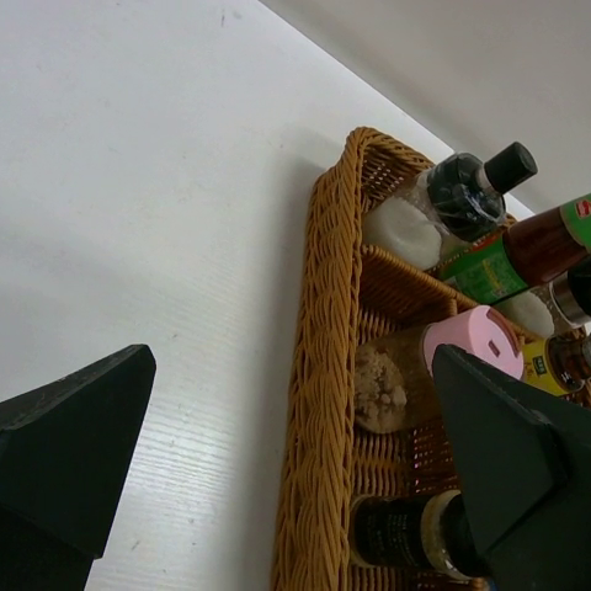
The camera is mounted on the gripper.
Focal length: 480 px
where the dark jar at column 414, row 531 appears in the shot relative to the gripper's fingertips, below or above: below
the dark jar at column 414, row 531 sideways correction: 57 mm right
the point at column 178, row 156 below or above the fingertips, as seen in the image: above
